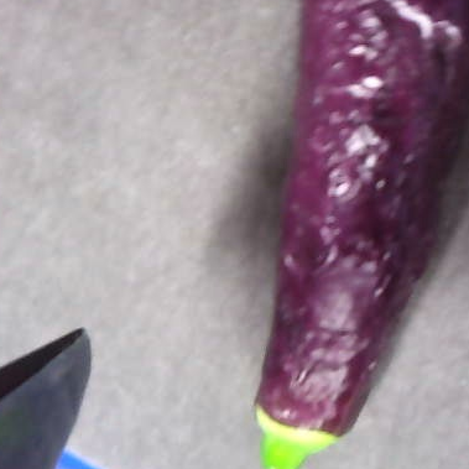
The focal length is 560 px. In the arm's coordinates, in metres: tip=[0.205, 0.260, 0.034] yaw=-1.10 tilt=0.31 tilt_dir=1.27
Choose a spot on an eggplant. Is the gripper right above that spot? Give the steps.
Eggplant: pixel (399, 14)
Where the gripper would land: (289, 343)
Gap right in the picture ~ 0.023 m
Gap up in the picture ~ 0.071 m
Picture right, in the arm's axes = (cos(yaw), sin(yaw)) = (cos(-1.10), sin(-1.10)) = (0.454, -0.891)
Picture up, in the arm's axes = (-sin(yaw), cos(yaw)) = (0.891, 0.454)
Move = gap right * picture right + gap up * picture up = 0.023 * (0.454, -0.891) + 0.071 * (0.891, 0.454) = (0.074, 0.012) m
Target = tip + move = (0.205, 0.260) + (0.074, 0.012) = (0.279, 0.272) m
Length of the move = sqrt(0.074**2 + 0.012**2) = 0.075 m
Lined up (within 0.02 m)? 0.075 >= 0.02, so no
